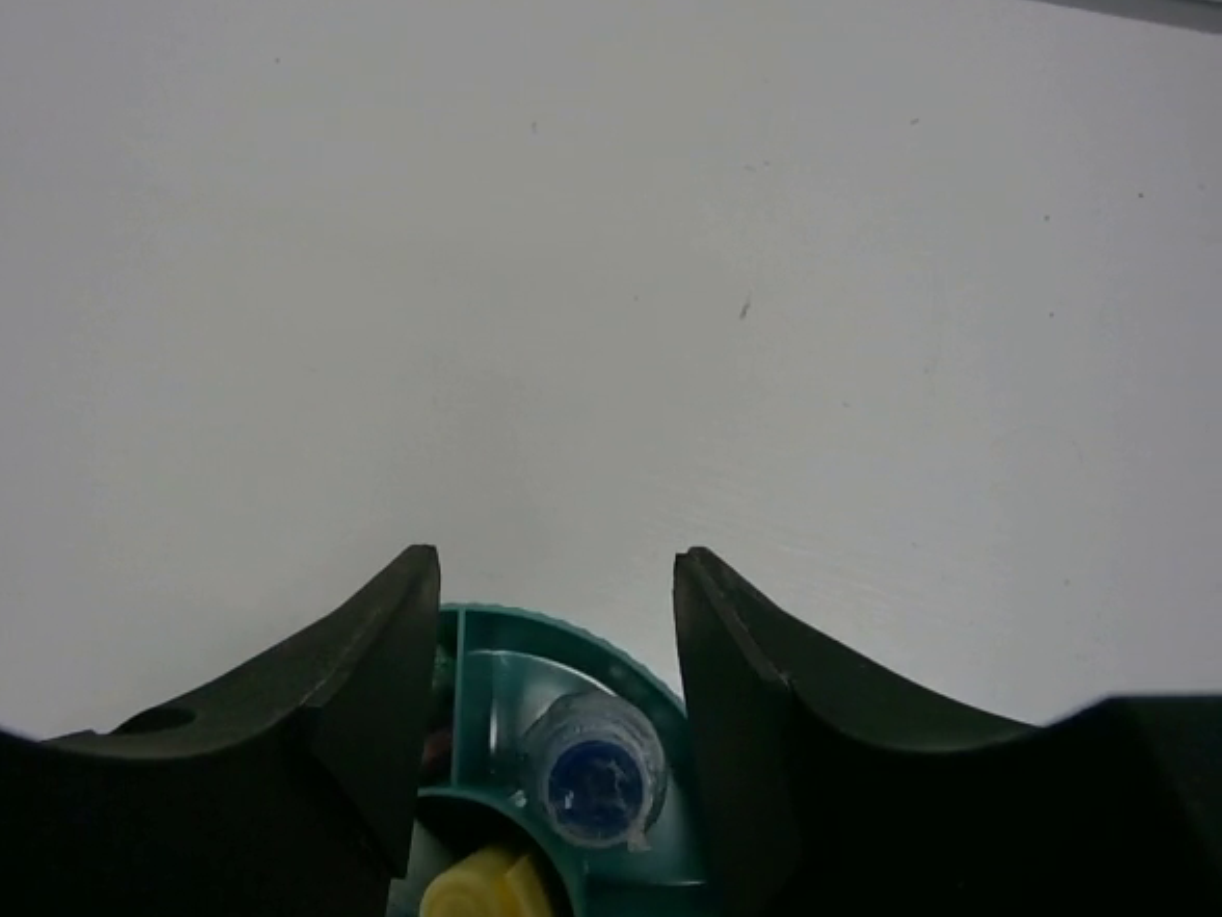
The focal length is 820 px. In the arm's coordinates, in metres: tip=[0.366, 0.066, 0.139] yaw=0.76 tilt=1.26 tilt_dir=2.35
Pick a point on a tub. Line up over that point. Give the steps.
Tub: pixel (537, 629)
Where the gripper would land: (567, 628)
Offset right in the picture ≈ -0.007 m
Offset up in the picture ≈ 0.000 m
Picture right, in the arm's axes = (cos(yaw), sin(yaw)) = (cos(0.76), sin(0.76)) = (0.725, 0.689)
Picture up, in the arm's axes = (-sin(yaw), cos(yaw)) = (-0.689, 0.725)
Move = offset right · picture right + offset up · picture up = -0.007 · (0.725, 0.689) + 0.000 · (-0.689, 0.725) = (-0.005, -0.005) m
Target = tip + move = (0.366, 0.066) + (-0.005, -0.005) = (0.361, 0.061) m
Length of the move = √((-0.005)² + (-0.005)²) = 0.007 m
Already lined up (within 0.02 m)? 0.007 < 0.02, so yes
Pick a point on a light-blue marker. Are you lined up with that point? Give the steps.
Light-blue marker: pixel (595, 770)
Where the gripper would land: (567, 628)
Offset right in the picture ≈ 0.007 m
Offset up in the picture ≈ -0.034 m
Picture right, in the arm's axes = (cos(yaw), sin(yaw)) = (cos(0.76), sin(0.76)) = (0.725, 0.689)
Picture up, in the arm's axes = (-sin(yaw), cos(yaw)) = (-0.689, 0.725)
Move = offset right · picture right + offset up · picture up = 0.007 · (0.725, 0.689) + (-0.034) · (-0.689, 0.725) = (0.029, -0.020) m
Target = tip + move = (0.366, 0.066) + (0.029, -0.020) = (0.395, 0.046) m
Length of the move = √(0.029² + (-0.020)²) = 0.035 m
Lined up (within 0.02 m)? 0.035 ≥ 0.02, so no
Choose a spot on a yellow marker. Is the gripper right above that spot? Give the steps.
Yellow marker: pixel (474, 903)
Where the gripper would land: (567, 628)
Offset right in the picture ≈ -0.014 m
Offset up in the picture ≈ -0.056 m
Picture right, in the arm's axes = (cos(yaw), sin(yaw)) = (cos(0.76), sin(0.76)) = (0.725, 0.689)
Picture up, in the arm's axes = (-sin(yaw), cos(yaw)) = (-0.689, 0.725)
Move = offset right · picture right + offset up · picture up = -0.014 · (0.725, 0.689) + (-0.056) · (-0.689, 0.725) = (0.028, -0.050) m
Target = tip + move = (0.366, 0.066) + (0.028, -0.050) = (0.394, 0.016) m
Length of the move = √(0.028² + (-0.050)²) = 0.057 m
Lined up (within 0.02 m)? 0.057 ≥ 0.02, so no
